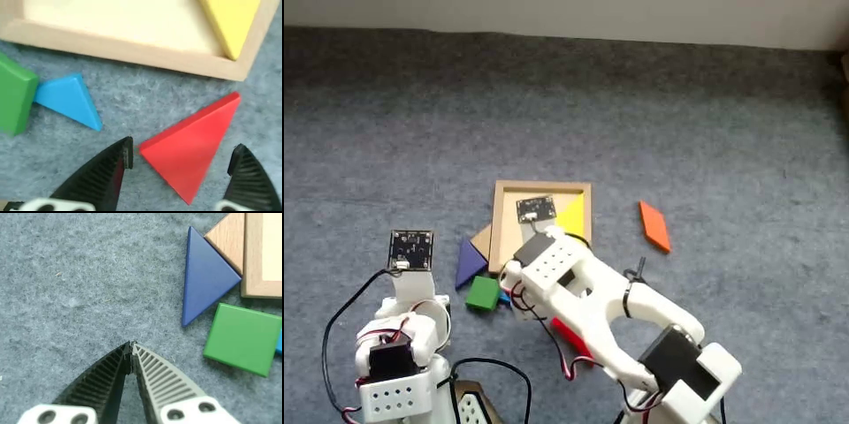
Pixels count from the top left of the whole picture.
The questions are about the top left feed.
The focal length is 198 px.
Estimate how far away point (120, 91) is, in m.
0.11
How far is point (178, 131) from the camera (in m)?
0.11
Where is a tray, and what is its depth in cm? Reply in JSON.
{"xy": [132, 50], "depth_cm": 9.3}
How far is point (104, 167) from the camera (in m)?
0.10
